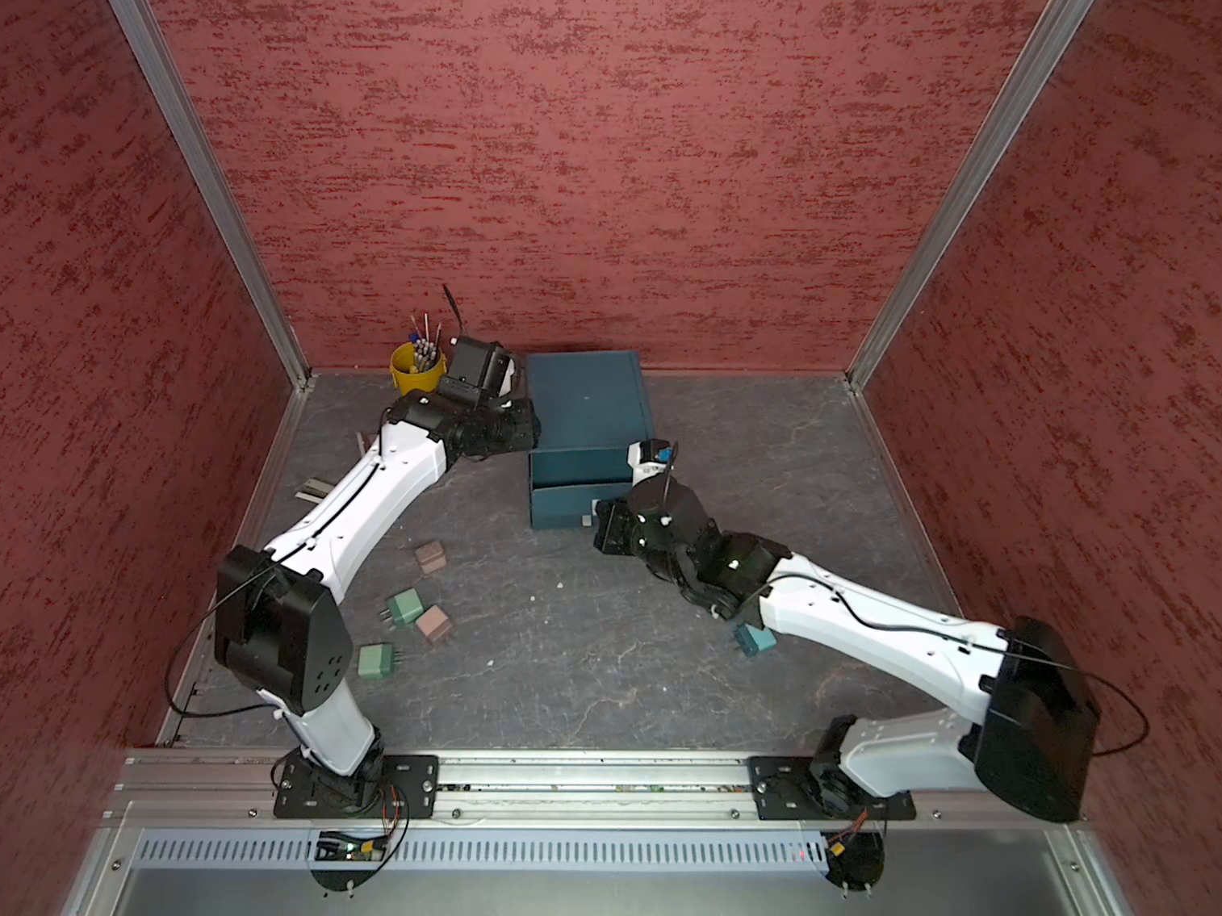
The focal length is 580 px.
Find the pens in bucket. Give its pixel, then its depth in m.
(424, 336), 1.122 m
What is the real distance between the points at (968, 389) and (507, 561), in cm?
80.2
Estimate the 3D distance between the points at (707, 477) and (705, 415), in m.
0.153
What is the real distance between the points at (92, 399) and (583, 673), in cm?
73.5
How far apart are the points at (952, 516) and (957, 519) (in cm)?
1.7
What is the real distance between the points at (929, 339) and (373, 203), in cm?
100.2
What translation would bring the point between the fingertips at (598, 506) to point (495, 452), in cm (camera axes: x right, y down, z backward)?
-13.7, -7.6, 4.0
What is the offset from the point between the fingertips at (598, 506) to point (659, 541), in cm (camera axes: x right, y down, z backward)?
4.7, 0.9, 20.0
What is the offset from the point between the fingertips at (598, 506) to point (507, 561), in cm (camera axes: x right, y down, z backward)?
-13.8, 11.2, -16.0
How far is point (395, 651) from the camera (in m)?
0.867
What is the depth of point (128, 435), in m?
0.771
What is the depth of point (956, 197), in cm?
94.1
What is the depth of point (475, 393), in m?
0.642
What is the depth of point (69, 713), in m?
0.681
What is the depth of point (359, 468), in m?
0.537
